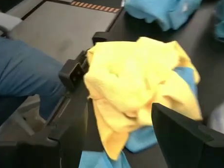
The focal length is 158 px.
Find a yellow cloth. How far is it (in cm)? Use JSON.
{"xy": [137, 85], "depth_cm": 24.8}
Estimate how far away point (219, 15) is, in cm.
38.0
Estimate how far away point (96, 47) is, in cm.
35.9
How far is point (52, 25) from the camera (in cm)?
198.1
